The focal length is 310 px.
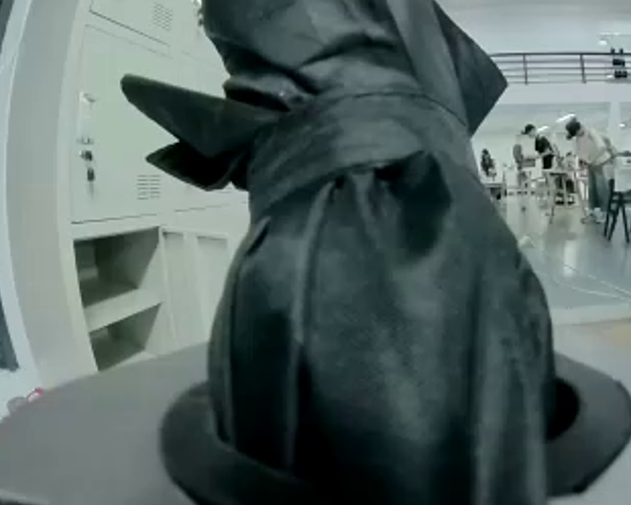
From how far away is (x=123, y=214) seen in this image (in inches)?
27.84

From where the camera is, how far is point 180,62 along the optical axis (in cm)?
74.6

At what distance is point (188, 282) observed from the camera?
31.76 inches

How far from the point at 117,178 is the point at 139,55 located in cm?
30.2

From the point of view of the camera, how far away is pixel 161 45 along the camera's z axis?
67.9 cm

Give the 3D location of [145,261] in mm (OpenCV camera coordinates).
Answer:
(-495, 46, 907)

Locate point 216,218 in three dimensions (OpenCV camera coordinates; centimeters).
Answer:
(-31.7, -9.8, 100.5)

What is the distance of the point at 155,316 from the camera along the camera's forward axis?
3.083 feet

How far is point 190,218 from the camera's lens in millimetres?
903

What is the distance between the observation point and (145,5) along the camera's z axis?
0.59m

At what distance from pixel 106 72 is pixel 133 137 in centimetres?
16.4

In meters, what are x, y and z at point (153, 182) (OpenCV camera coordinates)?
(-0.422, -0.158, 0.770)

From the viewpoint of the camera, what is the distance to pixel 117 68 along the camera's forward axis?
59.6cm

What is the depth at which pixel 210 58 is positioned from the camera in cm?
84.1
